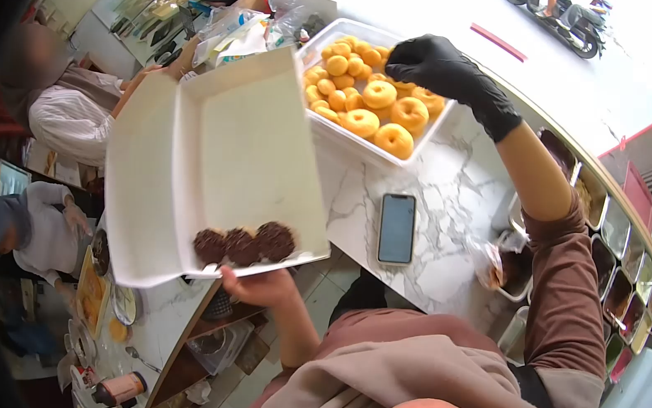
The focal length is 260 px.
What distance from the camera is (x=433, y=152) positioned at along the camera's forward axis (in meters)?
0.54

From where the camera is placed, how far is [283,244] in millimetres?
306

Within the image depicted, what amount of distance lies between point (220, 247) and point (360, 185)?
346 millimetres

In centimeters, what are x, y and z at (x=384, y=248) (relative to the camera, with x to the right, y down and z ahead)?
(12.1, 9.2, 51.7)

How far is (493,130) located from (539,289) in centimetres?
18.4

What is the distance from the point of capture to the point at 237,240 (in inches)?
12.05

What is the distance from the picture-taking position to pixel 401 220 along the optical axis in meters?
0.52

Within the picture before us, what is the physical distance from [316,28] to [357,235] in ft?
2.05

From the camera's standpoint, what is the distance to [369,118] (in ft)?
1.53

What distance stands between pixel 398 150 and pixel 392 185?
0.13 metres

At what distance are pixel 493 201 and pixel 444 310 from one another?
27.6 cm

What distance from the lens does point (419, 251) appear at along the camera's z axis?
1.677 feet

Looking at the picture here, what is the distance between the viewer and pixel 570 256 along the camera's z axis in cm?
17.4

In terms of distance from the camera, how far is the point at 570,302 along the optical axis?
0.15m

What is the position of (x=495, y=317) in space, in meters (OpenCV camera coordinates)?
(0.385, 0.268, 0.456)

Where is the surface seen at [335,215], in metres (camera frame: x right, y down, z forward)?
(0.020, 0.025, 0.562)

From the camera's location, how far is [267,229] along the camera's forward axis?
307 millimetres
